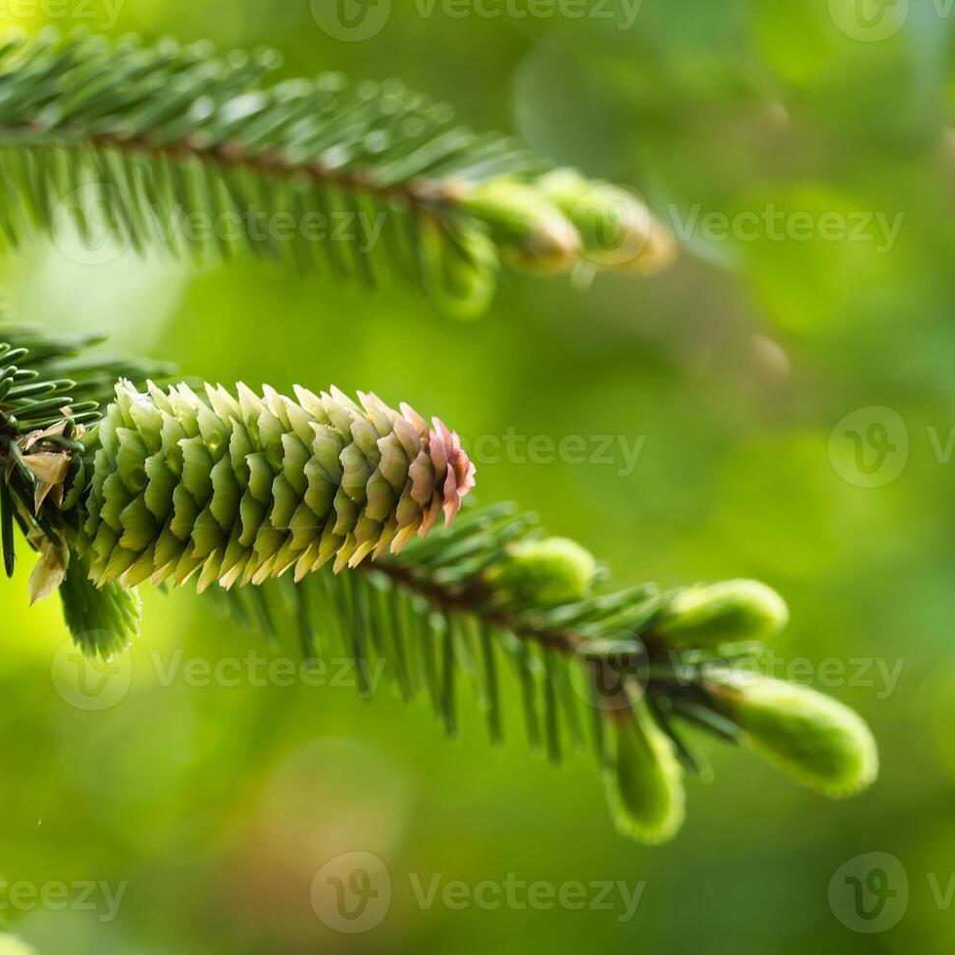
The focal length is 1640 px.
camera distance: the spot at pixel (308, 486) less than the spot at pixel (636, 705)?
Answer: Yes
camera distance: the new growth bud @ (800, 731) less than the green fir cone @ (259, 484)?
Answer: No
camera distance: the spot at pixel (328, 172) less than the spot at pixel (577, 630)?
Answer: No
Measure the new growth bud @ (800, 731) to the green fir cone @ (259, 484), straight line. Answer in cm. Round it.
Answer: Roughly 12 cm
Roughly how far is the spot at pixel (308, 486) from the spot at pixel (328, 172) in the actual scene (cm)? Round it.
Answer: Roughly 14 cm
